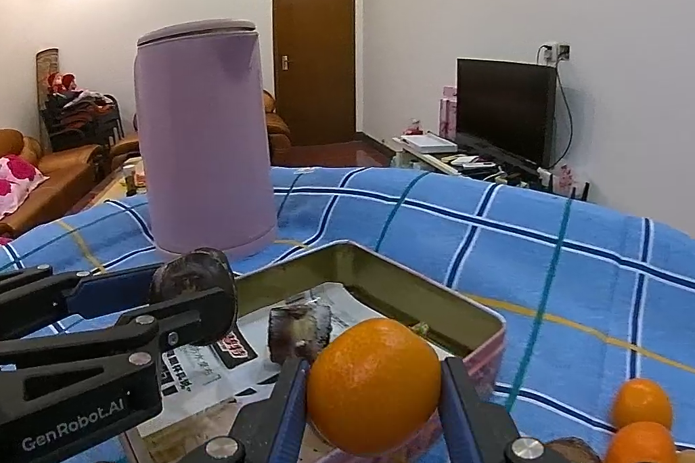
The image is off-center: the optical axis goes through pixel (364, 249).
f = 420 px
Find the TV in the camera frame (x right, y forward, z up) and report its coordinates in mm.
(628, 1755, 739)
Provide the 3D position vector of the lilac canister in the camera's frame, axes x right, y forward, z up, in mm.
(-147, 307, 159)
